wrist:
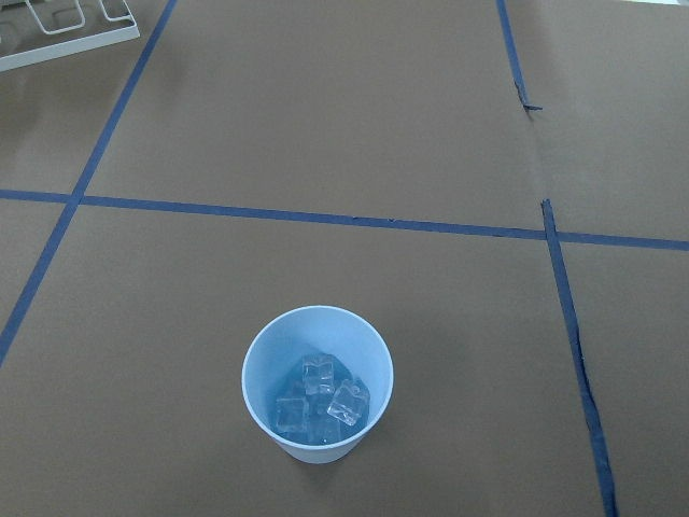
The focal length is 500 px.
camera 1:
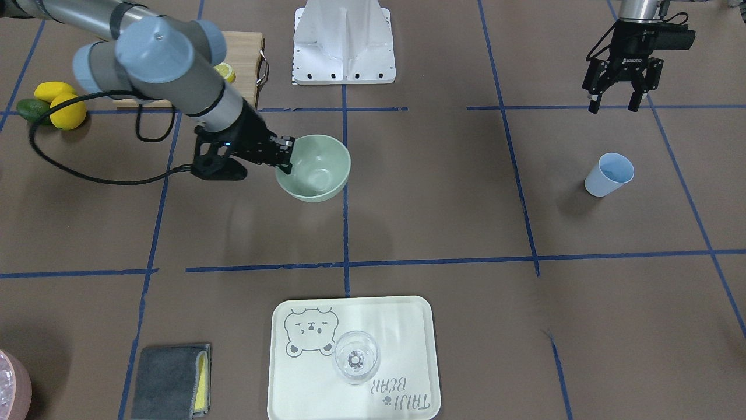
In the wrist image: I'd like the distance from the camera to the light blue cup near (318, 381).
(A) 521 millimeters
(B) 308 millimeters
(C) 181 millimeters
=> B
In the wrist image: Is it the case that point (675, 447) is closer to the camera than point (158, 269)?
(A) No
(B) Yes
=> B
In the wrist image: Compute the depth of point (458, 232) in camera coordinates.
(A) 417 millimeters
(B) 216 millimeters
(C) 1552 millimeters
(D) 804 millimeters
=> A
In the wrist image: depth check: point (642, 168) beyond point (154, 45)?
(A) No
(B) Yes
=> A
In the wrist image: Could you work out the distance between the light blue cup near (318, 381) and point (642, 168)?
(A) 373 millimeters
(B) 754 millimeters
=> A
